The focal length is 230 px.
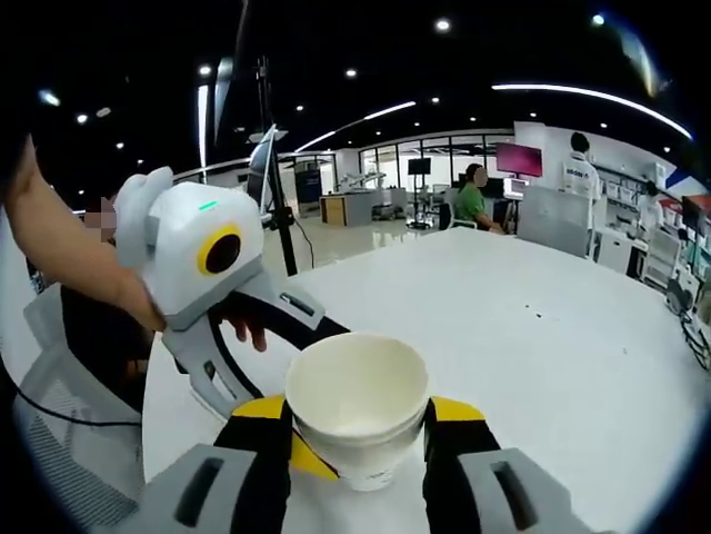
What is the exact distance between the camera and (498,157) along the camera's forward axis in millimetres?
2068

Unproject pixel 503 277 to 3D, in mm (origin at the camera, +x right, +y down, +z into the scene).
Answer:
(347, -19, 476)

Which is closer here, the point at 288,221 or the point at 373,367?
the point at 373,367

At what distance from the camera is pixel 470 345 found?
0.29 metres

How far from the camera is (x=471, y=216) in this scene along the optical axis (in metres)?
2.09

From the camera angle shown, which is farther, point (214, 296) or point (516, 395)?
point (516, 395)

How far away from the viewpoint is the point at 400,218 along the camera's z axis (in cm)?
517.2

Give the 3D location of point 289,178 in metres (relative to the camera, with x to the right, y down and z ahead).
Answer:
(-1.629, -2.580, 5.055)

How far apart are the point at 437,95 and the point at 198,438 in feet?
14.87

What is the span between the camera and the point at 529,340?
0.892ft

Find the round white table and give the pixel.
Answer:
(556,344)

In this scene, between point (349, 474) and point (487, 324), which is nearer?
point (349, 474)

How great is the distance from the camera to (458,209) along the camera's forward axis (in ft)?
7.12

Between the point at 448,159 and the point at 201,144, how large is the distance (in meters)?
5.47

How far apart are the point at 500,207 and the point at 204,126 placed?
532.6 centimetres

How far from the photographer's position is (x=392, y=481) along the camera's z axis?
0.14 meters

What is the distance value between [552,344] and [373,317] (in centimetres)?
29.6

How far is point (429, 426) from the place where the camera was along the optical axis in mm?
87
